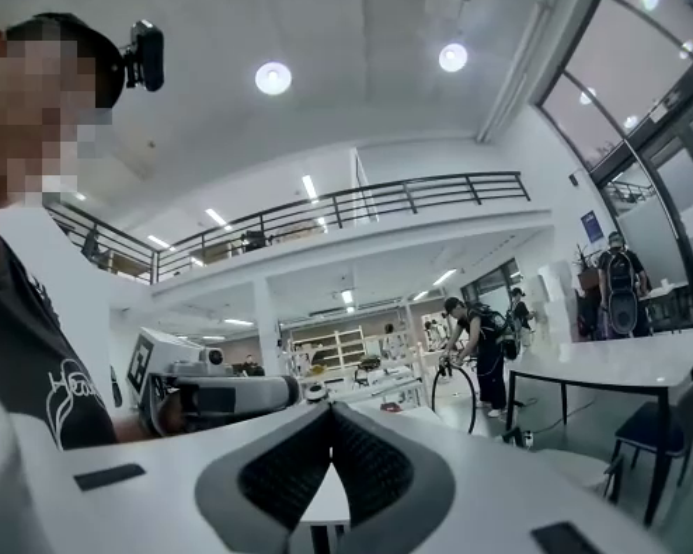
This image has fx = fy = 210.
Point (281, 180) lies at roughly 512 cm from the camera.
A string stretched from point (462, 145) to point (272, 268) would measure 460 cm.
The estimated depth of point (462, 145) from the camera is 400 cm.
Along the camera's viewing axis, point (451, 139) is 407 cm out.
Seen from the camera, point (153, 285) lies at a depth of 314 cm.
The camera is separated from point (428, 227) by 319 cm.
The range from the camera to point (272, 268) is 314 cm.
